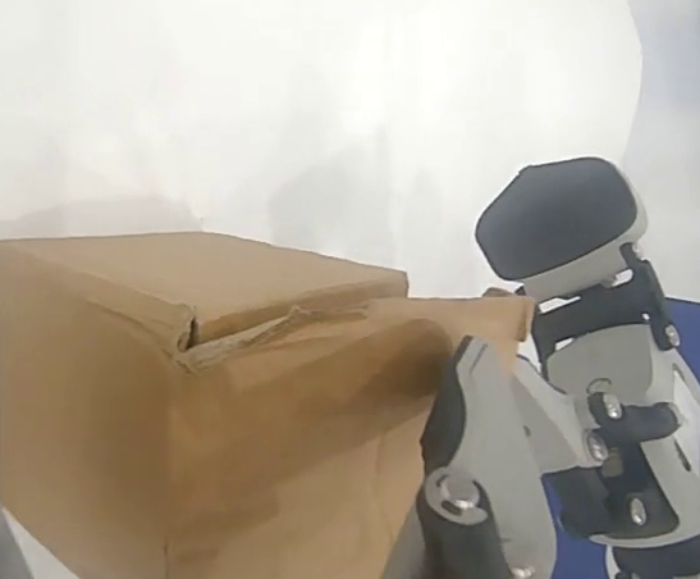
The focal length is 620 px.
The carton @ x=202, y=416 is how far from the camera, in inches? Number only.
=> 4
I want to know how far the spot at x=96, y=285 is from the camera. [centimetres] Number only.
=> 12
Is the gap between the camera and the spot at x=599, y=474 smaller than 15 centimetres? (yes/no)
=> No.
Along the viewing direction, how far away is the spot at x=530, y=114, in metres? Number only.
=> 0.45
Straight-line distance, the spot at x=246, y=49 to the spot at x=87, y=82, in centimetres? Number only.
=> 7
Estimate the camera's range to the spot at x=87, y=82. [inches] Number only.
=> 7
